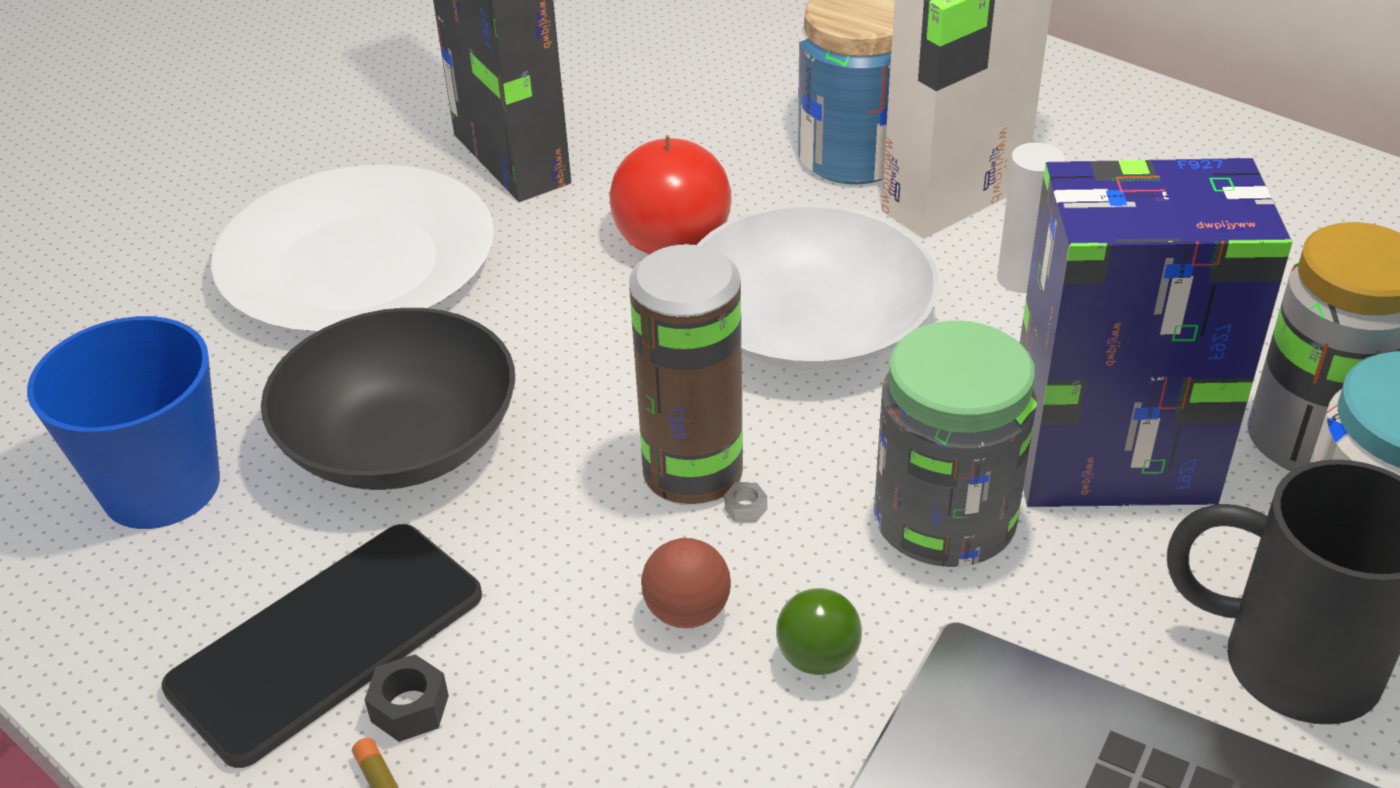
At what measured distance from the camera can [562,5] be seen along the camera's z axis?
3.970 ft

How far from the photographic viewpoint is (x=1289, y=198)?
98.8cm

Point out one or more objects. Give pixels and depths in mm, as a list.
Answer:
- ball (819, 631): 689 mm
- cup (125, 387): 814 mm

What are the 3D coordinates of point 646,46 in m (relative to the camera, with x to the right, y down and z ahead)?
(-0.040, -0.261, 1.158)

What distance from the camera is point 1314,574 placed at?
635 millimetres

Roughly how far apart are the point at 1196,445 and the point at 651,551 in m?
0.28

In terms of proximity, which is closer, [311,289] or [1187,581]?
[1187,581]

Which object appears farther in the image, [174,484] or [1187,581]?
[174,484]

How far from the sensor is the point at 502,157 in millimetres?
1002

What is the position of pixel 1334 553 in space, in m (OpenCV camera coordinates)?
(0.291, 0.073, 0.707)

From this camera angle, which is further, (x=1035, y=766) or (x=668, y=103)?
(x=668, y=103)

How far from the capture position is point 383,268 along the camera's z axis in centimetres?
95.3

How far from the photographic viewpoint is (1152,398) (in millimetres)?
740

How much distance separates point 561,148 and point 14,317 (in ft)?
1.15

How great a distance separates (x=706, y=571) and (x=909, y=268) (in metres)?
0.28

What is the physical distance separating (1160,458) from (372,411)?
0.42m

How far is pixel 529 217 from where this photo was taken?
99.6 cm

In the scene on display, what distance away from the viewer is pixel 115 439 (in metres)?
0.74
